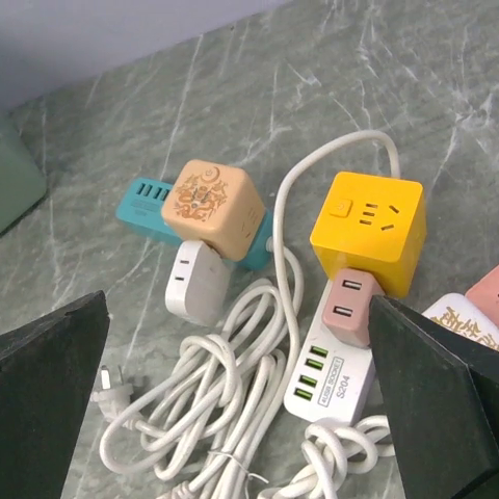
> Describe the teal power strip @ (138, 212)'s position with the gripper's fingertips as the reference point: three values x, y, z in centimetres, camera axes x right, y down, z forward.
(-10.6, -5.2, 28.3)
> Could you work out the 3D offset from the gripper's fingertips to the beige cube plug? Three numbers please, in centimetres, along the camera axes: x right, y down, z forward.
(-2.5, -4.5, 17.8)
